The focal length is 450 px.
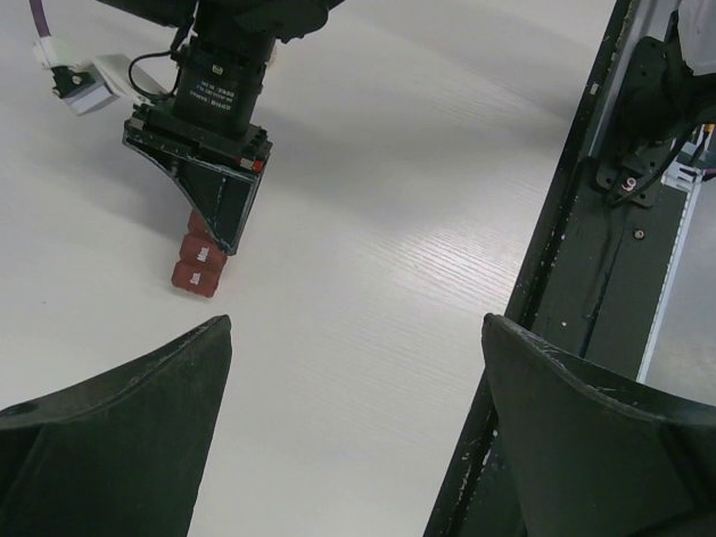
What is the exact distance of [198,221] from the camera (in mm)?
399

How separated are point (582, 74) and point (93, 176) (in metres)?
0.537

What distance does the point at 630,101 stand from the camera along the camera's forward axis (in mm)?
478

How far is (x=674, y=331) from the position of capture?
455 millimetres

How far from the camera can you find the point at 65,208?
1.416ft

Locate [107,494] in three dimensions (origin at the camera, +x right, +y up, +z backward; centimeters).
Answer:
(-4.5, -4.1, -8.0)

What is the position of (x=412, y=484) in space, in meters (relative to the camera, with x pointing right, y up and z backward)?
(0.051, -0.202, -0.412)

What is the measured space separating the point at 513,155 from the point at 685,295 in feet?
0.770

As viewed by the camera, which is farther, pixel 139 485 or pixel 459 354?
pixel 459 354

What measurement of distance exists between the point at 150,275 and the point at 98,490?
0.383 meters

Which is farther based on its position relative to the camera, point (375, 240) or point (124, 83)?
point (375, 240)

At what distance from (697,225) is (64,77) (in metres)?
0.611

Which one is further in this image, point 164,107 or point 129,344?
point 129,344

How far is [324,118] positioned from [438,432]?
1.105 ft

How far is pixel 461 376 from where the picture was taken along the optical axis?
1.421ft

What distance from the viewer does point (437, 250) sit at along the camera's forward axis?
0.453 m

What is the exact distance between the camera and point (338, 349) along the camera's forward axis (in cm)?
42.8

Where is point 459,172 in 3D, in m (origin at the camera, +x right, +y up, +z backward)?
(0.107, 0.102, -0.469)

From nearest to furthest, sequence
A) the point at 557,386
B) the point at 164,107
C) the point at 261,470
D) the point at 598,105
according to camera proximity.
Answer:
the point at 557,386 → the point at 164,107 → the point at 261,470 → the point at 598,105

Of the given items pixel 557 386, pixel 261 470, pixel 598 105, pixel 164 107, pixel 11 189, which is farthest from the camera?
pixel 598 105

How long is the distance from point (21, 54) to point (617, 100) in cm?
63.6

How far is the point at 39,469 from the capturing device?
64 mm

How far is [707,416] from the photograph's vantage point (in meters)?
0.065
